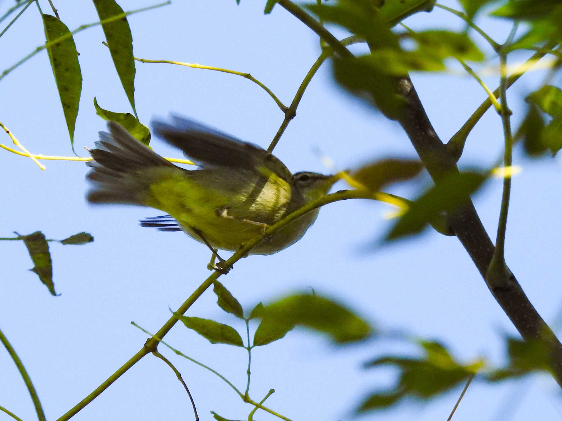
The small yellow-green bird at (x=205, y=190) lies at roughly 44cm from the camera.
